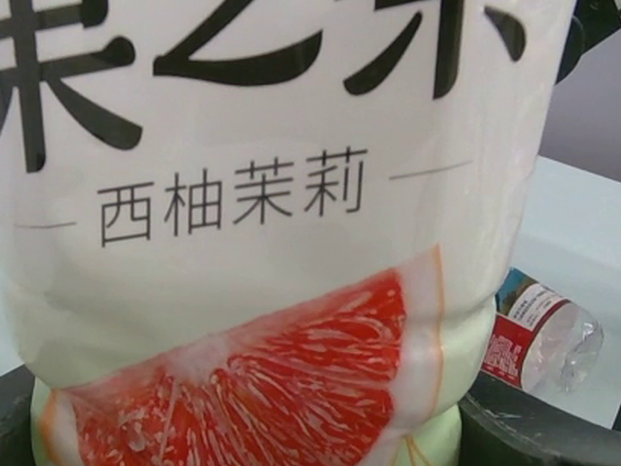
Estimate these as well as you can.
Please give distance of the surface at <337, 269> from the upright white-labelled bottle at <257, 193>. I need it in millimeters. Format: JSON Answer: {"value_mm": 12}
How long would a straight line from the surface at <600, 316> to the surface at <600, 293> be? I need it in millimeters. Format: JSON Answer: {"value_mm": 32}
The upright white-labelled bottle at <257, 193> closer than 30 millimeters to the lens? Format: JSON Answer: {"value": false}
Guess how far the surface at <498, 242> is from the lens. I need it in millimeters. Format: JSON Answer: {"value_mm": 72}
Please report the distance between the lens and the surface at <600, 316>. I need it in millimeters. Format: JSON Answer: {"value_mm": 503}
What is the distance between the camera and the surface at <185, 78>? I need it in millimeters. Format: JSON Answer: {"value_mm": 61}
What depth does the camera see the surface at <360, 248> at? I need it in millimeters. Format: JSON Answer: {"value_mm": 67}
